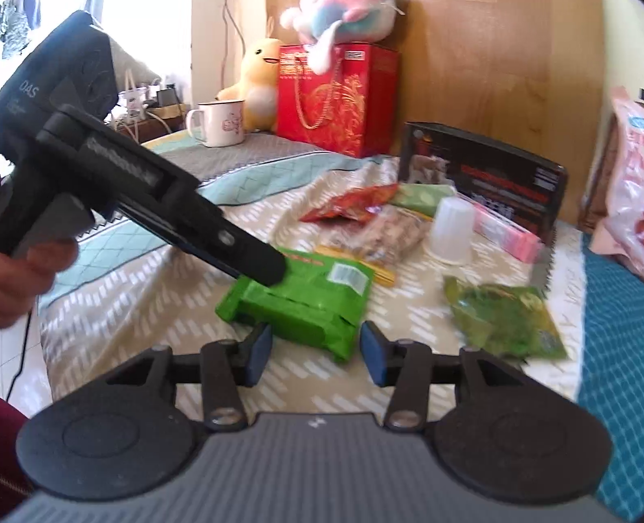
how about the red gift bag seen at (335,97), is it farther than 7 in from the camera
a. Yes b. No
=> a
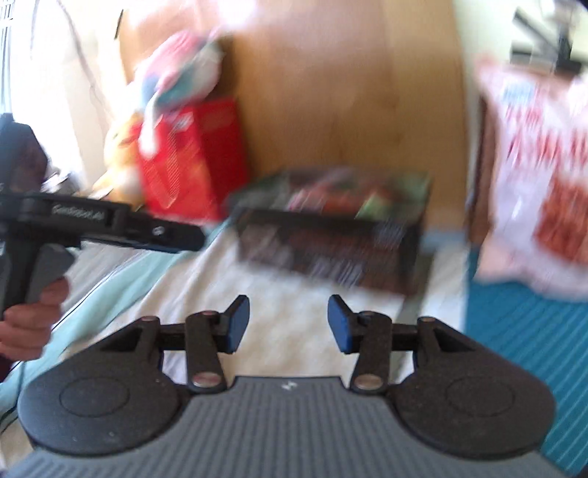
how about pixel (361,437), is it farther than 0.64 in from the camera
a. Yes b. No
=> a
